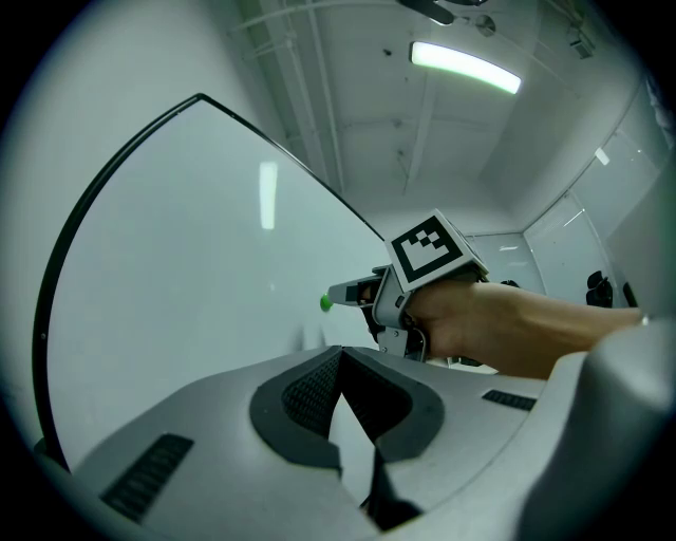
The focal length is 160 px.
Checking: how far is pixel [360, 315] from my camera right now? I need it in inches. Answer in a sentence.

Pixel [360, 315] has a depth from the camera of 15.8 inches.

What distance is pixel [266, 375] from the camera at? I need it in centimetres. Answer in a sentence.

The camera sees pixel [266, 375] at a depth of 6.4 centimetres.

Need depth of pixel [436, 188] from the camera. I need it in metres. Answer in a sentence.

Along the camera's viewing axis, pixel [436, 188] is 2.412 metres out.

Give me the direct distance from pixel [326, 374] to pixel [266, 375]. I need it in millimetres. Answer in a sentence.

distance from pixel [326, 374] to pixel [266, 375] is roughly 37 millimetres

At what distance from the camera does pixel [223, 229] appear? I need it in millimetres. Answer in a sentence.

The camera is separated from pixel [223, 229] by 184 millimetres.

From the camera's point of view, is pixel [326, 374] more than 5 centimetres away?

Yes

